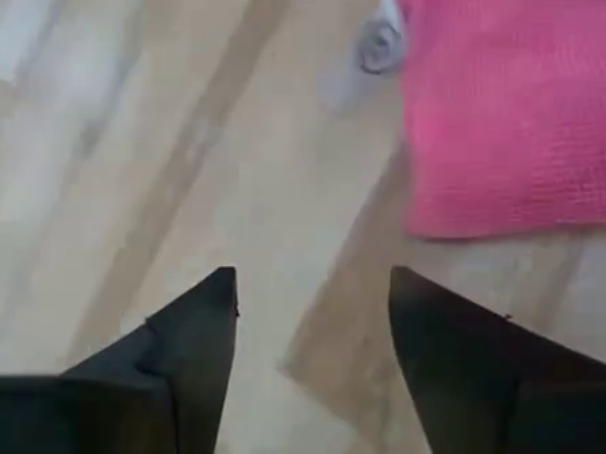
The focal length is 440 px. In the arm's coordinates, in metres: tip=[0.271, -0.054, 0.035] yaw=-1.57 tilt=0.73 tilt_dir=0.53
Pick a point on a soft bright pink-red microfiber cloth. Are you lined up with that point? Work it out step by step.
Soft bright pink-red microfiber cloth: at (552, 70)
Spot straight below the gripper: (366, 304)
Error right in the image ≈ 0.067 m
Error up in the image ≈ 0.071 m
Image right, in the arm's axes = (cos(yaw), sin(yaw)) = (cos(-1.57), sin(-1.57)) = (0.001, -1.000)
Image up, in the arm's axes = (-sin(yaw), cos(yaw)) = (1.000, 0.001)
Move = error right · image right + error up · image up = 0.067 · (0.001, -1.000) + 0.071 · (1.000, 0.001) = (0.071, -0.067) m
New position = tip + move = (0.271, -0.054) + (0.071, -0.067) = (0.342, -0.121) m
Distance to move = √(0.071² + (-0.067)²) = 0.098 m
Lined up (within 0.02 m)? 0.098 ≥ 0.02, so no
